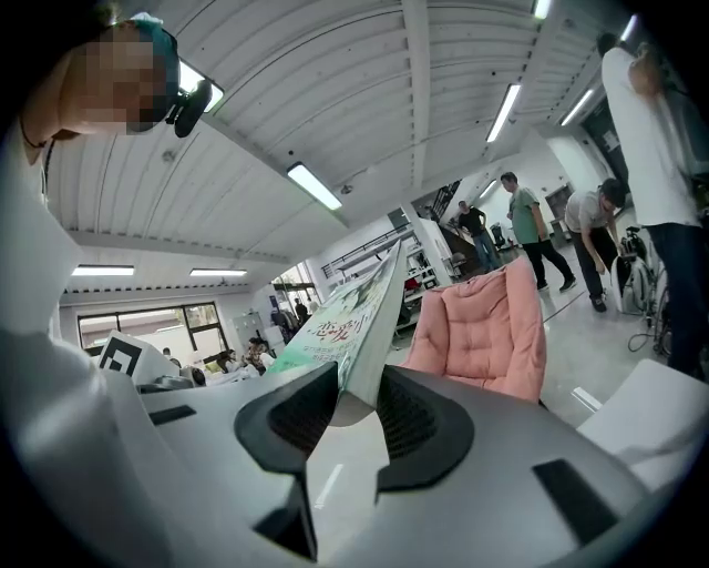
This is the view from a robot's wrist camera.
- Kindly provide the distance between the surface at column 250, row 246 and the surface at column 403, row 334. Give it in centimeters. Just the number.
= 363.1
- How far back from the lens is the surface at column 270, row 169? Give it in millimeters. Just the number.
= 1518
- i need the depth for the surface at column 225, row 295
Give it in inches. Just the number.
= 159.3
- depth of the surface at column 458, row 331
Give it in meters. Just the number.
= 0.796
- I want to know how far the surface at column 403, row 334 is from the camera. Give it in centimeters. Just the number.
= 308.8
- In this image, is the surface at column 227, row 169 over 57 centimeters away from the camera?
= yes
